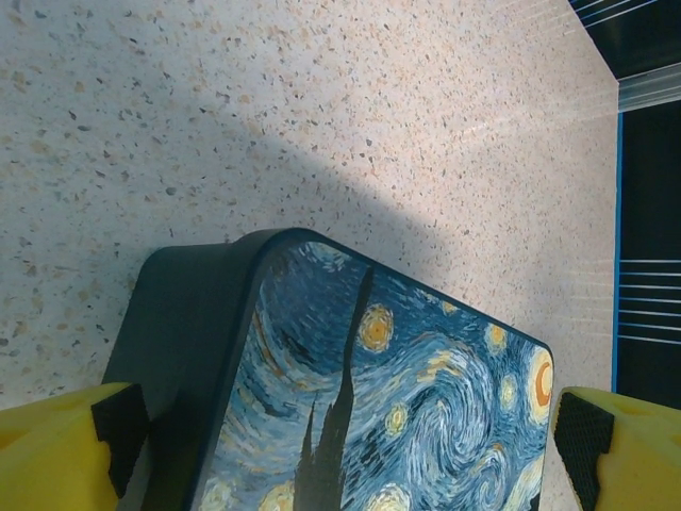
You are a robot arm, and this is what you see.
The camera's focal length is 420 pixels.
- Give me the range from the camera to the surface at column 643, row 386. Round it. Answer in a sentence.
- It's roughly 0.57 m from the lens.
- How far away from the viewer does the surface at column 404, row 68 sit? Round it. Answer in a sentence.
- I'd say 0.24 m.
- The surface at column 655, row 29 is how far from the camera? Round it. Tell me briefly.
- 0.51 m from the camera.
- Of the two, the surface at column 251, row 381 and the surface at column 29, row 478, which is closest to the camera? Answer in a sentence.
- The surface at column 29, row 478 sits closer.
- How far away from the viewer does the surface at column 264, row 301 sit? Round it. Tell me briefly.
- About 0.09 m from the camera.
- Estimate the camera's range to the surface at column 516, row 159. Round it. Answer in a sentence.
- That's 0.35 m.
